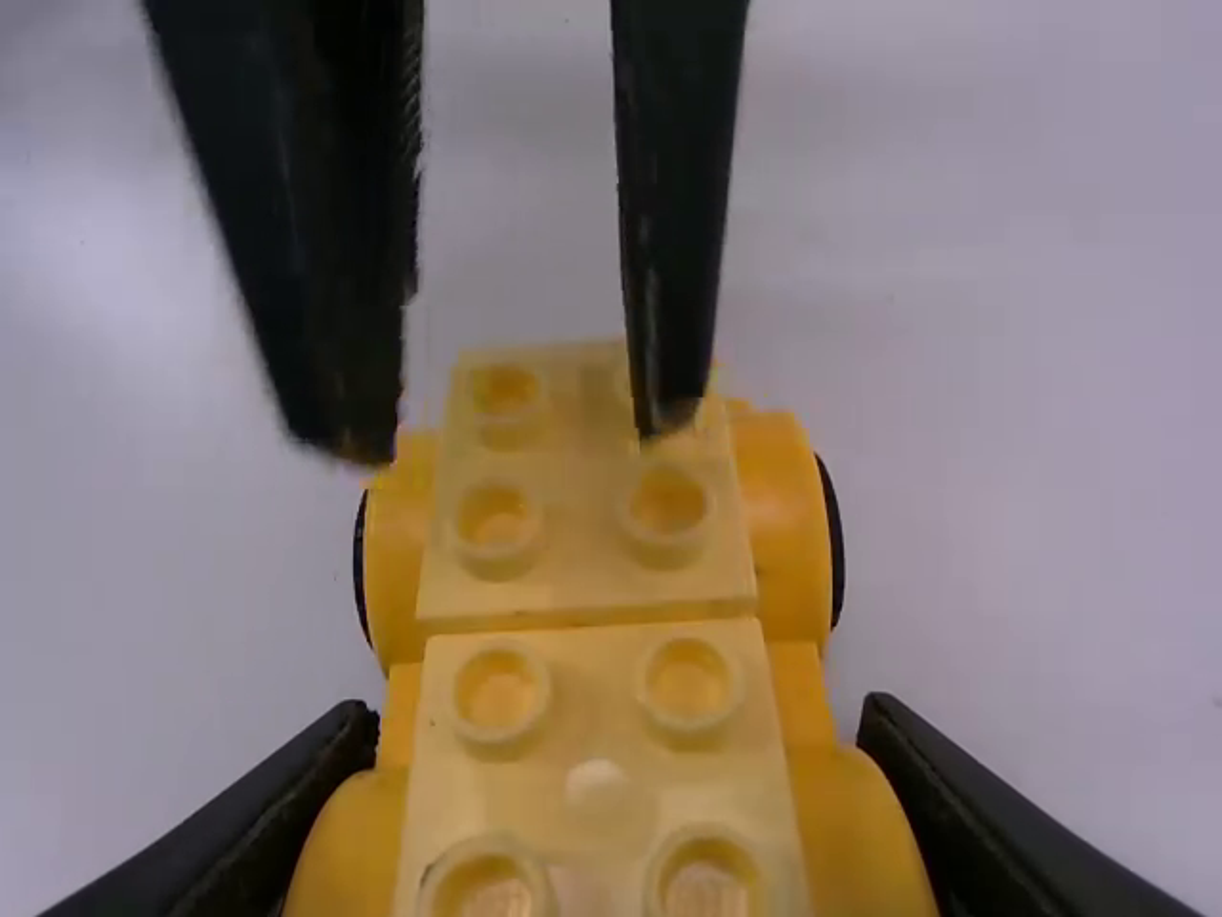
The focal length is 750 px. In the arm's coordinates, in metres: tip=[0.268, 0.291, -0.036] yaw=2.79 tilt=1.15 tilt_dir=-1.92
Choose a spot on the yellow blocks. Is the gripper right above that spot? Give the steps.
Yellow blocks: at (594, 709)
Spot straight below the gripper: (618, 742)
Error right in the picture ≈ -0.001 m
Error up in the picture ≈ -0.009 m (measured in the arm's xy plane; from this camera angle, the point appears above the landing spot)
Picture right, in the arm's axes = (cos(yaw), sin(yaw)) = (cos(2.79), sin(2.79)) = (-0.939, 0.344)
Picture up, in the arm's axes = (-sin(yaw), cos(yaw)) = (-0.344, -0.939)
Move = error right * picture right + error up * picture up = -0.001 * (-0.939, 0.344) + (-0.009) * (-0.344, -0.939) = (0.004, 0.008) m
Target = tip + move = (0.268, 0.291) + (0.004, 0.008) = (0.272, 0.299) m
Distance to move = sqrt(0.004^2 + 0.008^2) = 0.009 m
Lined up (within 0.02 m)? 0.009 < 0.02, so yes
